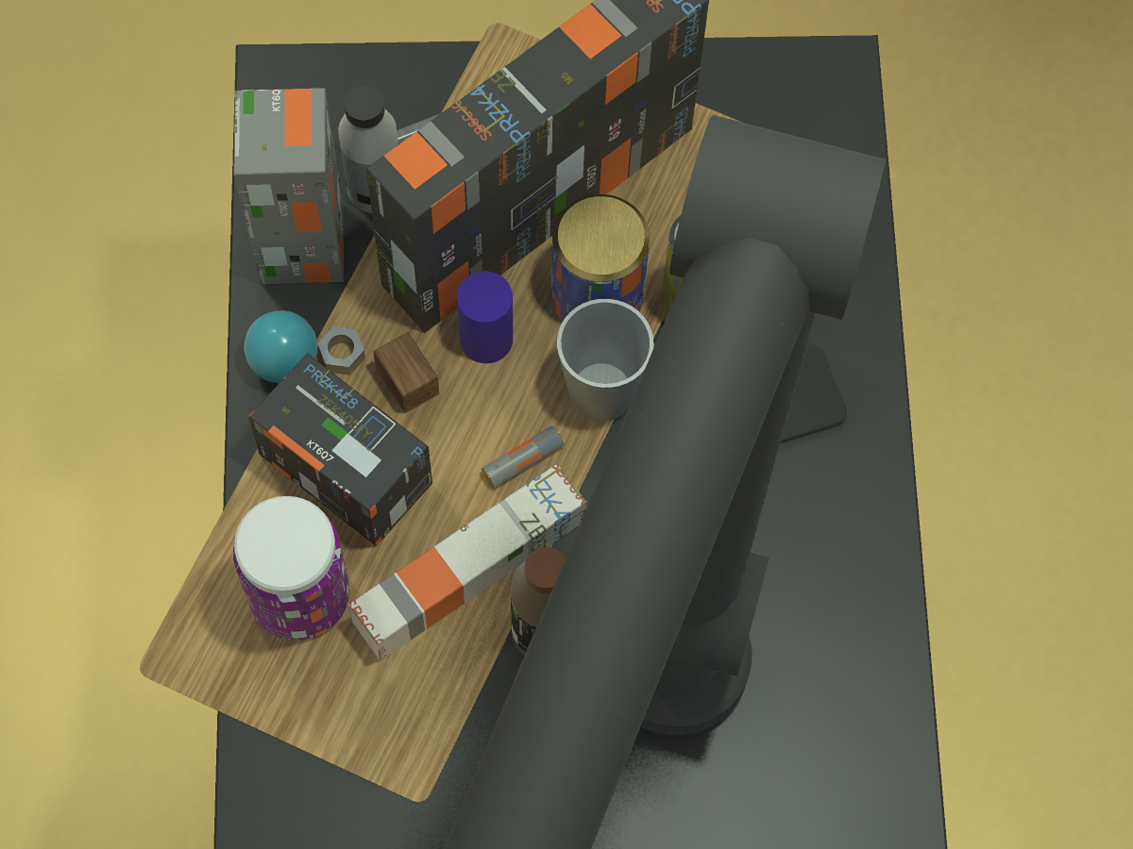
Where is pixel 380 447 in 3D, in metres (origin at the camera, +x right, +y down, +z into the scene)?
(-0.138, 0.017, 1.776)

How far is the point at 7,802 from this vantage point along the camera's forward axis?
254.7 cm

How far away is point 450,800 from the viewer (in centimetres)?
176.4

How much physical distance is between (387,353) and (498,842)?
787 mm

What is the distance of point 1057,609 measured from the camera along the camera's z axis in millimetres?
2645

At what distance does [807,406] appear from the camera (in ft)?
6.150

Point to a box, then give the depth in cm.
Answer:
(532, 147), 176.3 cm

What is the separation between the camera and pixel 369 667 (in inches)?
70.81

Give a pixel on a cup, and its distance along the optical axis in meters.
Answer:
[603, 357], 1.879 meters

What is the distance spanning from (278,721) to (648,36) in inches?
22.81

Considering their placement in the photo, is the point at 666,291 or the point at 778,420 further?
the point at 666,291

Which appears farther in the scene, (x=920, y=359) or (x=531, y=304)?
(x=920, y=359)

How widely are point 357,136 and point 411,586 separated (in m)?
0.349

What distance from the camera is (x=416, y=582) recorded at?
5.827 feet

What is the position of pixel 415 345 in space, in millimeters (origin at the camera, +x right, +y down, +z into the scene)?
(-117, -61, 1857)

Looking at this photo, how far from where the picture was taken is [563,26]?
177.2 centimetres

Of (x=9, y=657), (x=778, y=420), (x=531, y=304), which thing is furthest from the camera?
(x=9, y=657)

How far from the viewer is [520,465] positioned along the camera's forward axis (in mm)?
1844

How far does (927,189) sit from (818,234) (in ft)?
5.519
